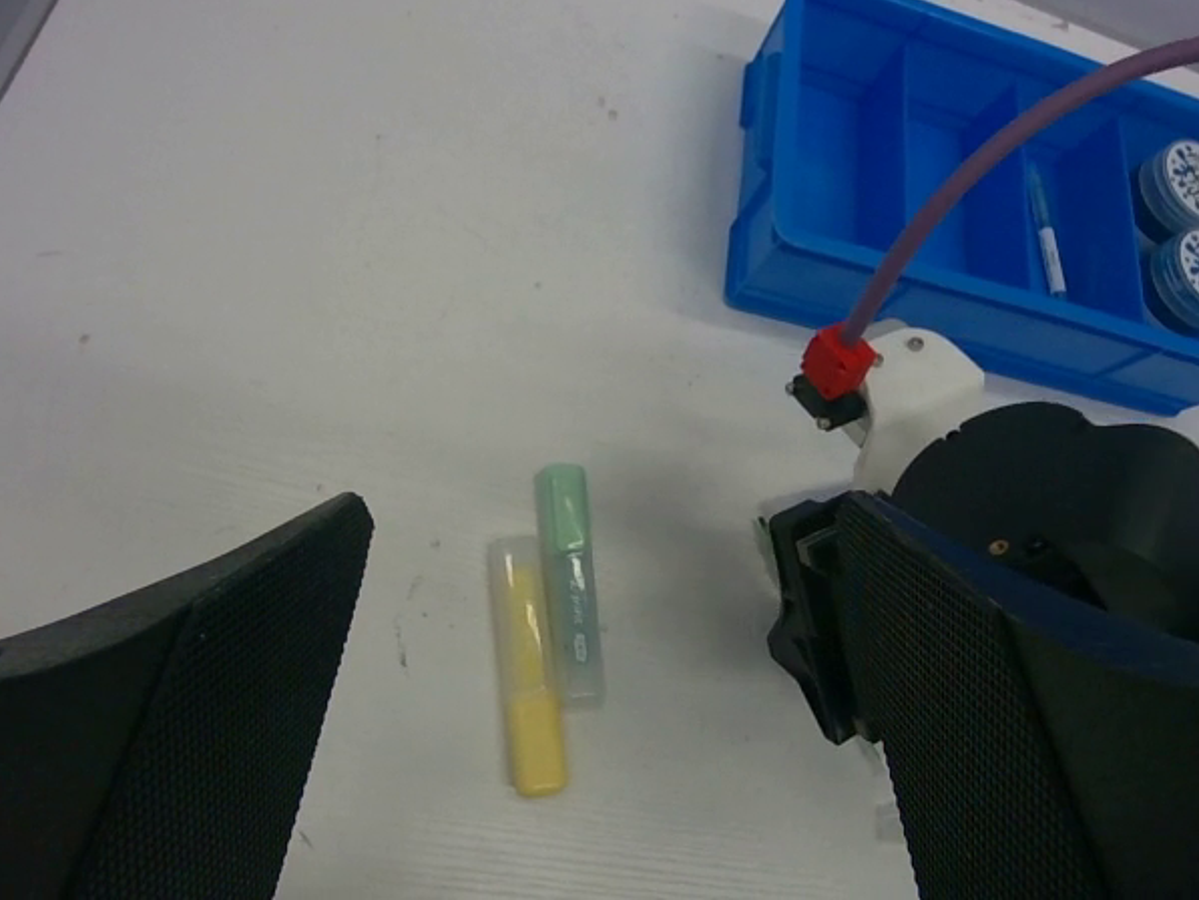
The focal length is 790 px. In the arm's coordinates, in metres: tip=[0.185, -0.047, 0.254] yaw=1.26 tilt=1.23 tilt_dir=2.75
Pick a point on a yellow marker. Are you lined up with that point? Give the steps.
Yellow marker: at (525, 676)
Where the gripper would land, going straight down: (490, 662)
Gap right in the image ≈ 0.016 m
Gap up in the image ≈ -0.006 m
Image right, in the arm's axes = (cos(yaw), sin(yaw)) = (cos(1.26), sin(1.26)) = (0.306, 0.952)
Image up, in the arm's axes = (-sin(yaw), cos(yaw)) = (-0.952, 0.306)
Move = gap right × image right + gap up × image up = 0.016 × (0.306, 0.952) + (-0.006) × (-0.952, 0.306) = (0.011, 0.013) m
New position = tip + move = (0.185, -0.047) + (0.011, 0.013) = (0.196, -0.034) m
Length of the move = √(0.011² + 0.013²) = 0.017 m
Lined up (within 0.02 m)? 0.017 < 0.02, so yes
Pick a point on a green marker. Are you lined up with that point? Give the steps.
Green marker: at (569, 583)
Where the gripper would land, going straight down: (490, 662)
Gap right in the image ≈ 0.035 m
Gap up in the image ≈ 0.036 m
Image right, in the arm's axes = (cos(yaw), sin(yaw)) = (cos(1.26), sin(1.26)) = (0.306, 0.952)
Image up, in the arm's axes = (-sin(yaw), cos(yaw)) = (-0.952, 0.306)
Move = gap right × image right + gap up × image up = 0.035 × (0.306, 0.952) + 0.036 × (-0.952, 0.306) = (-0.024, 0.044) m
New position = tip + move = (0.185, -0.047) + (-0.024, 0.044) = (0.161, -0.003) m
Length of the move = √((-0.024)² + 0.044²) = 0.050 m
Lined up (within 0.02 m)? 0.050 ≥ 0.02, so no
